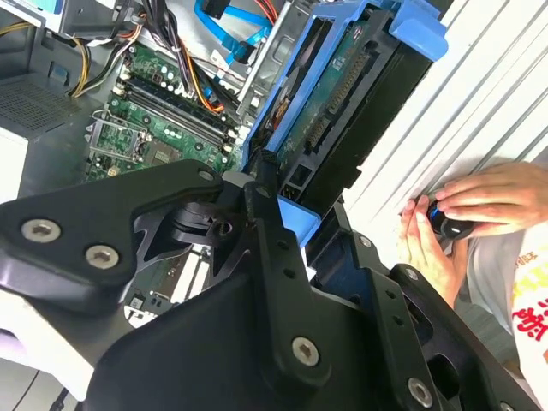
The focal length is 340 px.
1. Estimate the distance from the camera to point (x=354, y=100). Use millimeters.
About 115 mm from the camera.
2. Under 260 mm from the camera, point (x=300, y=239)? (Y/N)
Y.
3. Distance of point (x=169, y=282) relative to point (x=140, y=14) (millimeters)?
The distance is about 329 mm.
4. Camera distance of point (x=482, y=31) (millimeters)?
399 mm.
5. Which is at a greater distance from the camera, point (x=140, y=14) or point (x=243, y=178)?
Point (x=140, y=14), it's more distant.
6. Depth reading at point (x=169, y=282) (millimeters)?
It's 467 mm away.
7. What is the distance between the camera and point (x=69, y=293) (millimeters)?
Around 60 mm.
8. For the log: distance between point (x=300, y=239) and point (x=69, y=293) (millimeters)?
I get 87 mm.
